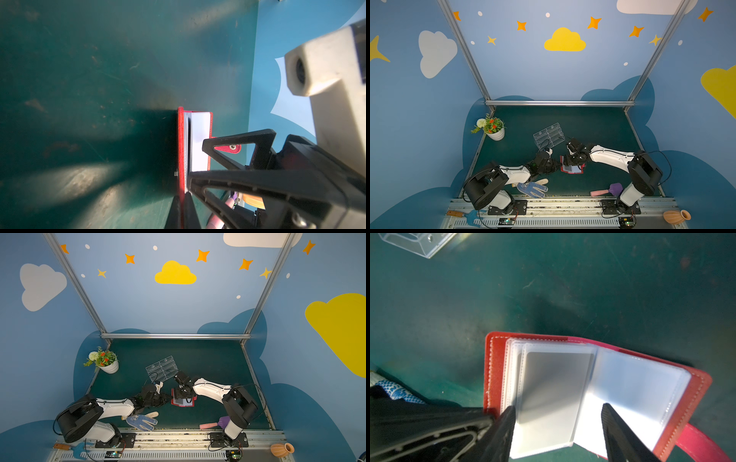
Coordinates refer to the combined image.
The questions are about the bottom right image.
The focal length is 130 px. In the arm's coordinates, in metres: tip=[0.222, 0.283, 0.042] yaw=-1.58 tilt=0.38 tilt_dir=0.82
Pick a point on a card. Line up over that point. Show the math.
Card: pixel (556, 384)
Going straight down, the gripper lands at: (561, 411)
Offset right in the picture ≈ -0.003 m
Offset up in the picture ≈ 0.022 m
Picture right, in the arm's axes = (cos(yaw), sin(yaw)) = (cos(-1.58), sin(-1.58)) = (-0.009, -1.000)
Picture up, in the arm's axes = (-sin(yaw), cos(yaw)) = (1.000, -0.009)
Move = offset right × picture right + offset up × picture up = -0.003 × (-0.009, -1.000) + 0.022 × (1.000, -0.009) = (0.022, 0.003) m
Goal = tip + move = (0.222, 0.283) + (0.022, 0.003) = (0.244, 0.286) m
Length of the move = √(0.022² + 0.003²) = 0.022 m
Lined up before moving (within 0.02 m)? 0.022 ≥ 0.02, so no
